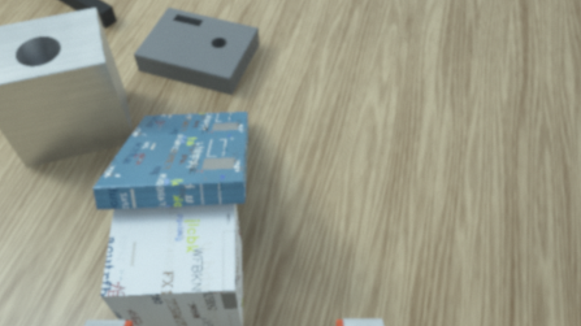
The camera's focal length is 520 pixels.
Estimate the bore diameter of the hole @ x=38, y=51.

About 2.4 centimetres.

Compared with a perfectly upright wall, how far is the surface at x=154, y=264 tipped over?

About 90°.

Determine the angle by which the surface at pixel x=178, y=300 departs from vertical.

About 0°.

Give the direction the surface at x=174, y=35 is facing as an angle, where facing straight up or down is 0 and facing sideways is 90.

About 0°.

